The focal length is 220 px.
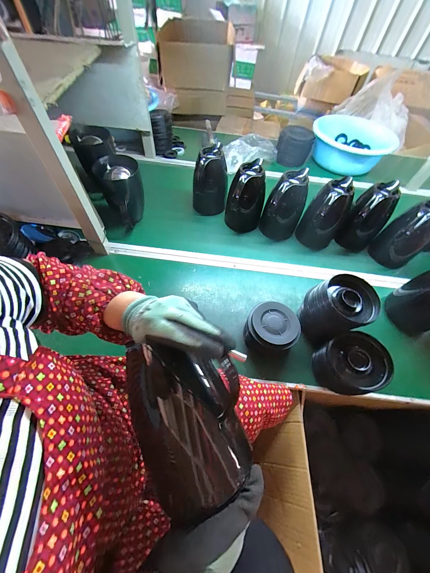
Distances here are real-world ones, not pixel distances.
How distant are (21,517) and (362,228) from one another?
922 millimetres

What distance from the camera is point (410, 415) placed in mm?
653

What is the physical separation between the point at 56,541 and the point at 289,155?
1.298 meters

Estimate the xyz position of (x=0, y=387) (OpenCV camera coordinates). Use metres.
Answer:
(-0.188, 0.089, 0.195)

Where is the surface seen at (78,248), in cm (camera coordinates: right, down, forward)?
(-42.9, -11.8, 69.8)

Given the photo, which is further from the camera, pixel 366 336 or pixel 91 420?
pixel 366 336

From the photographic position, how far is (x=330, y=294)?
52.0 cm

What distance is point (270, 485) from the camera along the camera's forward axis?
1.723 feet

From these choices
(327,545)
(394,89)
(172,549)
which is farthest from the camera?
(394,89)

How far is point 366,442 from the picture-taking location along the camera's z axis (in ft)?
2.183

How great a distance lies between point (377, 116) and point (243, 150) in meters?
1.204

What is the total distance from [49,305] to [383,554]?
38.17 inches

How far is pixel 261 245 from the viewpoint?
2.568 ft

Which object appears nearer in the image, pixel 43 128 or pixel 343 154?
pixel 43 128

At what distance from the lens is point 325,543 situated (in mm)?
567

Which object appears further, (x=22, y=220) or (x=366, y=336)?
(x=22, y=220)

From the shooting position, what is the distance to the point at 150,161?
40.03 inches

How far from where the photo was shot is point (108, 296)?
0.323m

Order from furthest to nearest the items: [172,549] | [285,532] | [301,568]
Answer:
[285,532], [301,568], [172,549]

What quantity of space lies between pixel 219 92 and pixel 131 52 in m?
0.898

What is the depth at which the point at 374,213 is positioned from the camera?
0.679 m

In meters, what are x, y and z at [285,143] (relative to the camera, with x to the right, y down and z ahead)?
(0.322, -0.656, 1.018)

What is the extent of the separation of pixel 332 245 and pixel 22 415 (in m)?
0.871
